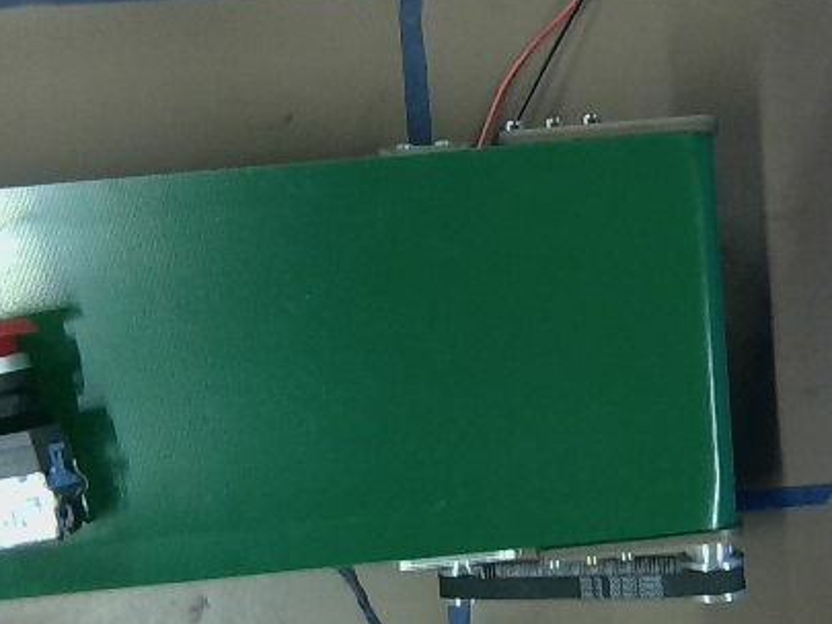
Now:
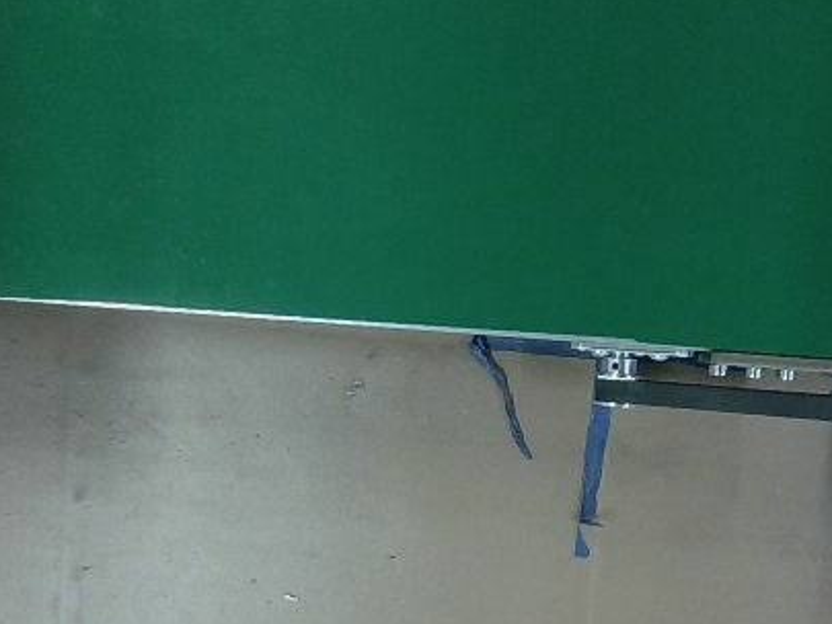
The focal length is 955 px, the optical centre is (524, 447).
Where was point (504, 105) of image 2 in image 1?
[274, 335]
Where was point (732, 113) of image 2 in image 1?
[517, 303]
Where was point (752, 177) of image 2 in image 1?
[550, 364]
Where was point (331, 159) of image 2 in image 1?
[101, 421]
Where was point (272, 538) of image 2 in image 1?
out of view
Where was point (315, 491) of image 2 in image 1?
out of view
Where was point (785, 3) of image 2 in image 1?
[552, 179]
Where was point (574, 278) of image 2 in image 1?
[381, 500]
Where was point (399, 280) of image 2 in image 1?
[197, 534]
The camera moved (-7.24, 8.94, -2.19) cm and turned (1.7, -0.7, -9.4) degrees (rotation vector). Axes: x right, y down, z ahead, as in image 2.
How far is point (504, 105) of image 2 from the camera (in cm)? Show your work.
In image 1: (274, 335)
Lens distortion: small
Corrected for the turn = (274, 335) rotated by (-1.7, 0.7, 9.4) degrees = (306, 326)
Parallax in y = 326 - 105 = 221 px
Pixels from centre = 326 - 447 = -121 px
Depth = (focal length * move down - pixels from centre * move ahead) / parallax = (955 * 8.94 - (-121) * (-2.19)) / 221 = (8537.7 - 264.99) / 221 = 8272.71 / 221 = 37.4 cm
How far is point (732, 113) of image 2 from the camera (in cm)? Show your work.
In image 1: (517, 303)
Lens distortion: small
Corrected for the turn = (517, 303) rotated by (-1.7, 0.7, 9.4) degrees = (550, 333)
Parallax in y = 333 - 113 = 220 px
Pixels from centre = 333 - 447 = -114 px
Depth = (focal length * move down - pixels from centre * move ahead) / parallax = (955 * 8.94 - (-114) * (-2.19)) / 220 = (8537.7 - 249.66) / 220 = 8288.04 / 220 = 37.7 cm
